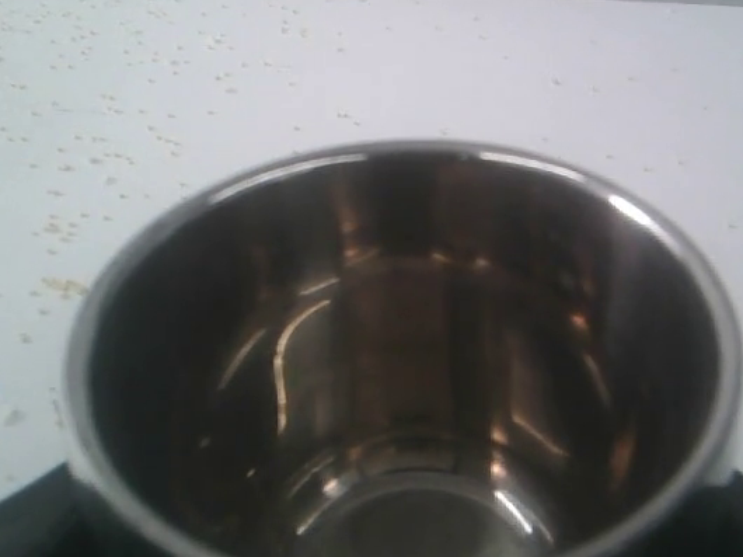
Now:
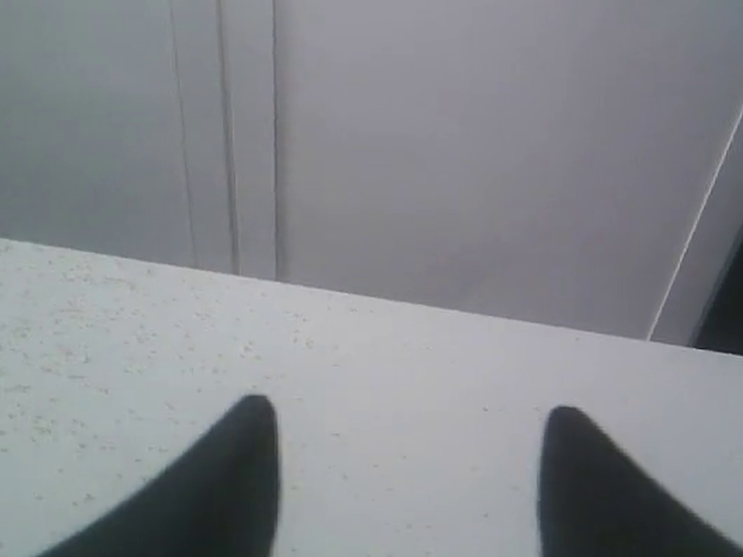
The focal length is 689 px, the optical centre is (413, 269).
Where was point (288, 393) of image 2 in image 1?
[270, 79]
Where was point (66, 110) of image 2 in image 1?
out of view
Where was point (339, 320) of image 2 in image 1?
[342, 10]
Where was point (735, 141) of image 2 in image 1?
out of view
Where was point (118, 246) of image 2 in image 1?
hidden
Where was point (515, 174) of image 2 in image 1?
out of view
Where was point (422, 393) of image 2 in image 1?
[462, 71]
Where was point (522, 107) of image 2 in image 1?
out of view
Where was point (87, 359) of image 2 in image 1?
[0, 59]
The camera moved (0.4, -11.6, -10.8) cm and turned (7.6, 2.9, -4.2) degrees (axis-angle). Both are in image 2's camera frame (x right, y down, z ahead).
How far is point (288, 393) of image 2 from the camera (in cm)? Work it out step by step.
In image 1: (270, 79)
Lens distortion: small
With the camera's turn undone = (270, 79) rotated by (-7.6, -2.9, 4.2) degrees = (249, 162)
Parallax in y = 162 - 393 = -231 px
Pixels from centre = 162 - 269 = -107 px
Depth = (focal length * move down - pixels from centre * move ahead) / parallax = (689 * (-11.6) - (-107) * (-10.8)) / (-231) = (-7992.4 - 1155.6) / (-231) = -9148 / (-231) = 39.6 cm
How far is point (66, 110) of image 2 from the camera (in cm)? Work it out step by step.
In image 1: out of view, so can't triangulate
Estimated depth ~ 91.5 cm
